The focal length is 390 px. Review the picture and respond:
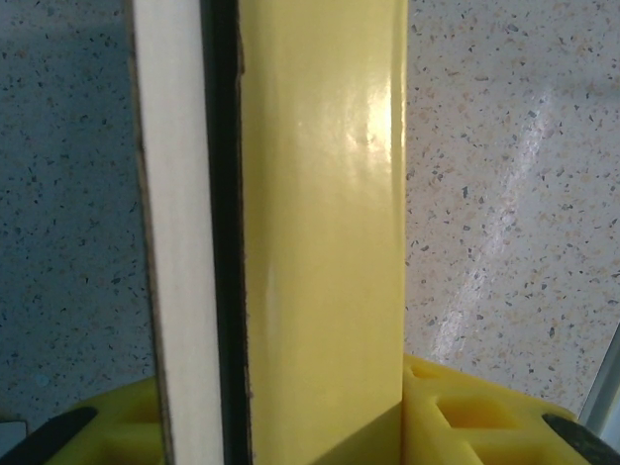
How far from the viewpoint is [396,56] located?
2.49 inches

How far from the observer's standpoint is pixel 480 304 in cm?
19.6

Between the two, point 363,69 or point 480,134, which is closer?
point 363,69

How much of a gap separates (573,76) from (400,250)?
0.579 feet

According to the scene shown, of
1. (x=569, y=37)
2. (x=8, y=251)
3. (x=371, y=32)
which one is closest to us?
(x=371, y=32)

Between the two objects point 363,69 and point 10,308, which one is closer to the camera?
point 363,69

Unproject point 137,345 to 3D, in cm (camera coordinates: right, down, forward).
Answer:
(-9.3, 6.1, 20.7)

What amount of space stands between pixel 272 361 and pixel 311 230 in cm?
2.2

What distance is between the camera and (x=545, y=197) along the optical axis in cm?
18.8

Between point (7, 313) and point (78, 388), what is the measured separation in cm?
5.6

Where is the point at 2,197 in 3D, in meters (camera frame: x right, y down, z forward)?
(-0.161, -0.018, 0.200)

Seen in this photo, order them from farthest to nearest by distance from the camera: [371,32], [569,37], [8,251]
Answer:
[8,251]
[569,37]
[371,32]

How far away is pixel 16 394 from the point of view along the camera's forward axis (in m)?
0.21

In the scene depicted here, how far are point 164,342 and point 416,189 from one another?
165 millimetres

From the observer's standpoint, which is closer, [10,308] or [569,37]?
[569,37]

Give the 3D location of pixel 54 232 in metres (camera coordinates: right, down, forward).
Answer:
(-0.134, 0.000, 0.201)

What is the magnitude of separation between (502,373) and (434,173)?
0.11 m

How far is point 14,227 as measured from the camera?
202 millimetres

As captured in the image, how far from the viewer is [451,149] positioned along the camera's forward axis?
7.38 inches

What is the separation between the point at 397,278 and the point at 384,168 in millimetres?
19

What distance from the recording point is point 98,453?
0.06 m

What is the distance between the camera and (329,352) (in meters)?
0.06

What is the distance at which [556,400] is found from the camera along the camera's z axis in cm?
20.0
